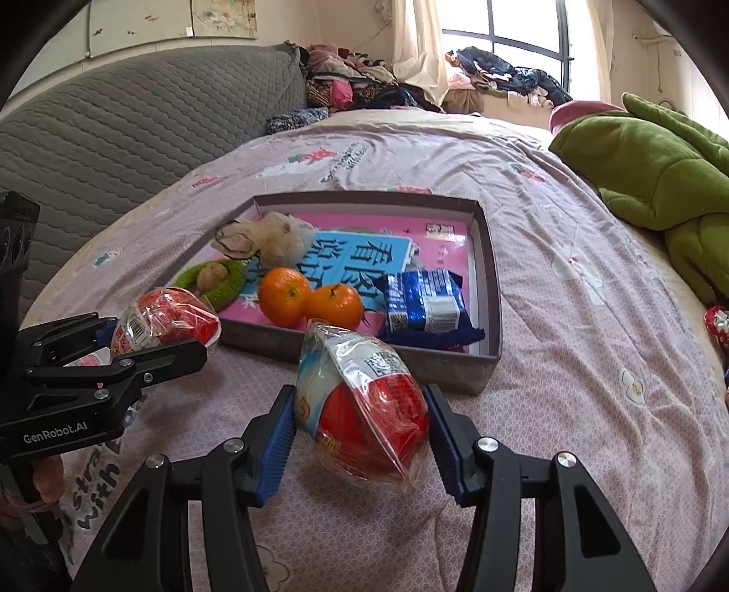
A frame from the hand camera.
- Measure the straight-line distance from the spot at (340, 142) to the spot at (211, 288). Measure in m.
- about 0.579 metres
- Taking depth into account, what's the distance between the spot at (212, 205) and the spot at (227, 131), in m?
- about 0.771 metres
- does the spot at (340, 142) sit closer to the lens than the spot at (224, 220) does
Yes or no?
- no
